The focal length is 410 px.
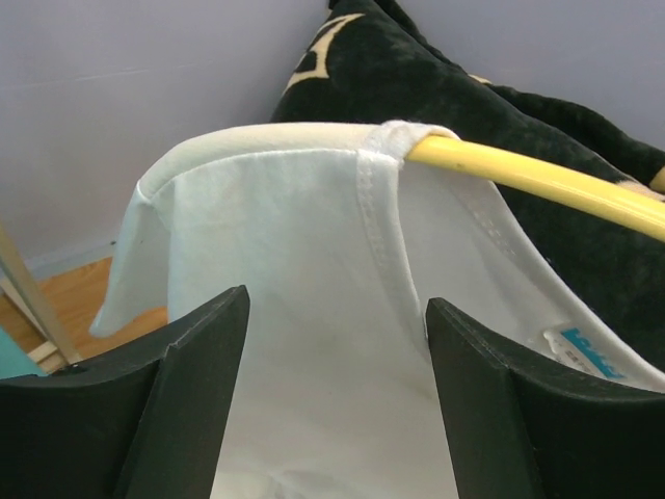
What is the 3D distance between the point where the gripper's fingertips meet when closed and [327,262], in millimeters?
16

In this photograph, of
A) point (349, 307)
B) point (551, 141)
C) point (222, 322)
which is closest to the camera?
point (222, 322)

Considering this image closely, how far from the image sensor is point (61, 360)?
0.448 m

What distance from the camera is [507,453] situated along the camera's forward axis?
0.077m

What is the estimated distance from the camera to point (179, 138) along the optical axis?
56.3 centimetres

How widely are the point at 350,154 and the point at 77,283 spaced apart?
1.791 ft

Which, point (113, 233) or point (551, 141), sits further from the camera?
point (113, 233)

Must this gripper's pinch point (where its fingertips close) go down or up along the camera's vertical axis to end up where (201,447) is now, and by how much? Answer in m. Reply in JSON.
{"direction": "down", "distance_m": 0.030}

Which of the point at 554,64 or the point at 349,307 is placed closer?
the point at 349,307

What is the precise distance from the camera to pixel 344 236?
0.467 ft

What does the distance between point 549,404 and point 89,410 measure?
6.8cm

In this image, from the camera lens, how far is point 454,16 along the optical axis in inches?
20.77

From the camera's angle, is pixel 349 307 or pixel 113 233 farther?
pixel 113 233

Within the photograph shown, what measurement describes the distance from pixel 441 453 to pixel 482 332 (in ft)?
0.406

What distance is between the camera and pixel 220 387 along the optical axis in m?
0.117

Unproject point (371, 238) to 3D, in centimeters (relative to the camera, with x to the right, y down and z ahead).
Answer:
(1.1, -0.5, 13.4)

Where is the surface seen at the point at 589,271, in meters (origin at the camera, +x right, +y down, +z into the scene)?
(0.190, 0.014, 0.305)

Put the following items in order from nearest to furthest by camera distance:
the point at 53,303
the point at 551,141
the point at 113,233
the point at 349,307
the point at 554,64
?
the point at 349,307, the point at 551,141, the point at 554,64, the point at 53,303, the point at 113,233

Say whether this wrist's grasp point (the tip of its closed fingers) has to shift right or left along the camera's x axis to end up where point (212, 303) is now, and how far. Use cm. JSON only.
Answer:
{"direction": "left", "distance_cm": 3.9}

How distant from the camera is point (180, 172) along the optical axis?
0.538ft

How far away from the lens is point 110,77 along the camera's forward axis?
17.92 inches

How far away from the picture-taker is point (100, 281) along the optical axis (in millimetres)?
543

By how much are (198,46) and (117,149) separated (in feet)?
0.545

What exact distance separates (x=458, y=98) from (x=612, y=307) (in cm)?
23.2

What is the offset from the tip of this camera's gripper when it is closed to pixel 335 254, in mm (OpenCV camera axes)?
(-1, -18, 2)

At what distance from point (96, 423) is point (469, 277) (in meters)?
0.116

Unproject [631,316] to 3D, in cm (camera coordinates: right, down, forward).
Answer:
(21.2, 4.6, 29.1)
